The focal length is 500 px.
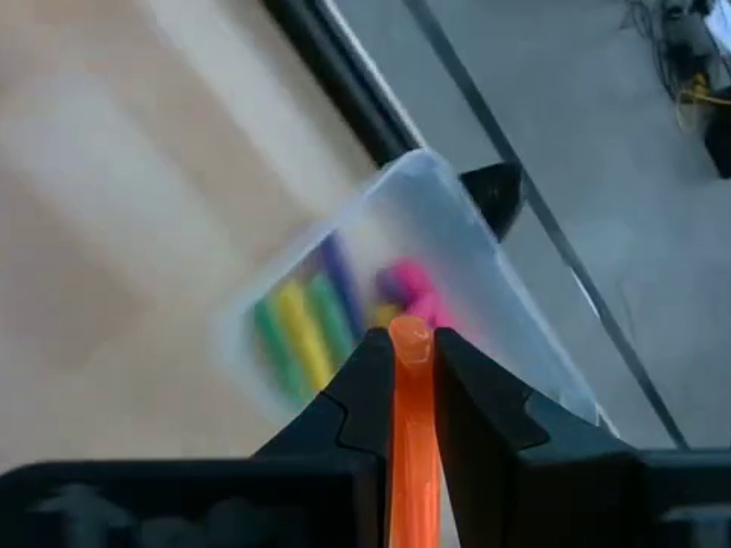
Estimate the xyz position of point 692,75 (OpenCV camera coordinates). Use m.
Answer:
(1.686, -1.024, 2.503)

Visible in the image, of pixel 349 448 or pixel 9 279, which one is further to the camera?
pixel 9 279

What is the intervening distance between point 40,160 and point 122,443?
0.379 feet

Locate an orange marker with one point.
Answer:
(410, 443)

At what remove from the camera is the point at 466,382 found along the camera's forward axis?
7.9 cm

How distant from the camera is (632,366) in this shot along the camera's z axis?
1.939m

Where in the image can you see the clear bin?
[460,265]

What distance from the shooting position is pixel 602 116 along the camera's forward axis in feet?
6.603

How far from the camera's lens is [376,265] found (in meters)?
0.271

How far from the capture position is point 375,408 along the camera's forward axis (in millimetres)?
70

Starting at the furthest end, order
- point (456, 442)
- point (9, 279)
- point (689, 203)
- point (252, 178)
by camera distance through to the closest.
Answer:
point (689, 203)
point (252, 178)
point (9, 279)
point (456, 442)

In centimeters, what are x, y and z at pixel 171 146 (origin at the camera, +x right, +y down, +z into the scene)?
(-8.6, -5.6, 22.1)

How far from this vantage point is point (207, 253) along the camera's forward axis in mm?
225

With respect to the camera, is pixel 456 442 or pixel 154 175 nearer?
pixel 456 442

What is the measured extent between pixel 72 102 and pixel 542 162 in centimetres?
176.5

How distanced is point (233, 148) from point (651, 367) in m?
2.198

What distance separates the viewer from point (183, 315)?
21.6cm

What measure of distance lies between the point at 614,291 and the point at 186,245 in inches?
78.80

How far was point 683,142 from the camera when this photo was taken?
237.9cm
